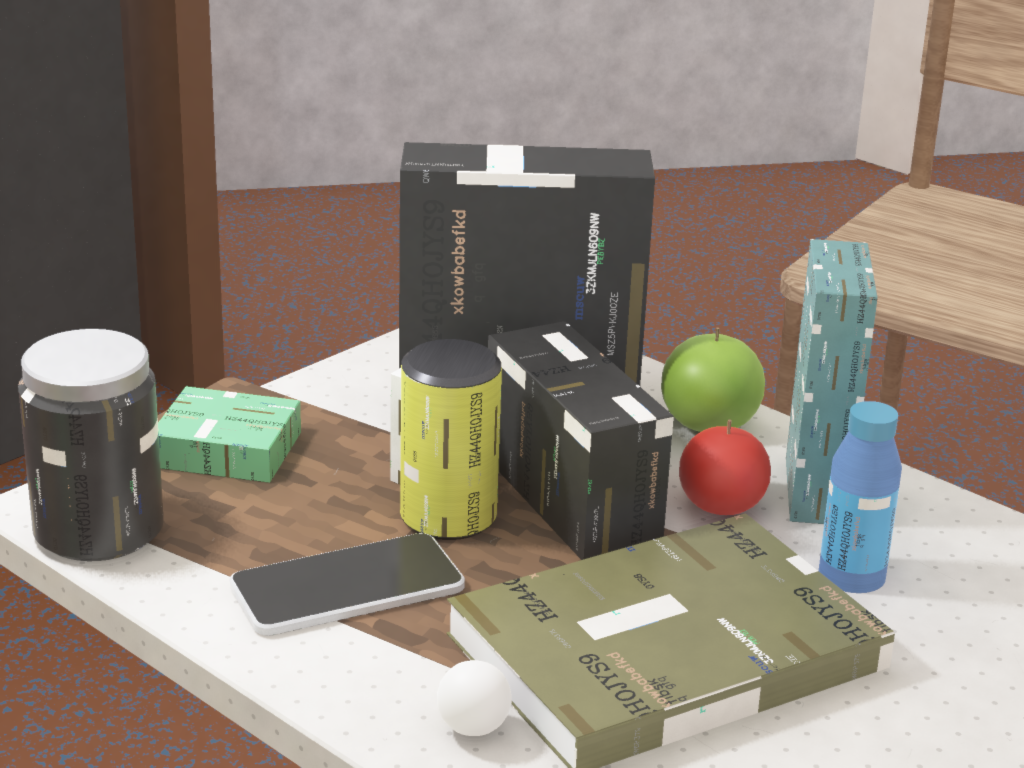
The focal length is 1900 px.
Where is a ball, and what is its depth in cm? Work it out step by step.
Position in the image: (474, 698)
Edge pixels: (474, 660), (474, 735)
Span in pixels = 735 - 660 = 75 px
True span ~ 4.2 cm
Distance = focal length * true span / span in pixels = 1900 * 4.2 / 75 = 106.4 cm
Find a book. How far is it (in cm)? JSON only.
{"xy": [667, 639], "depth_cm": 113.7}
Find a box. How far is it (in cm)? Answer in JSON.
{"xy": [228, 434], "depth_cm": 133.9}
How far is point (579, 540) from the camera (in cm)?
125.6
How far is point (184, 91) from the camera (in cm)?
270.1
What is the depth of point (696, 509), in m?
1.324
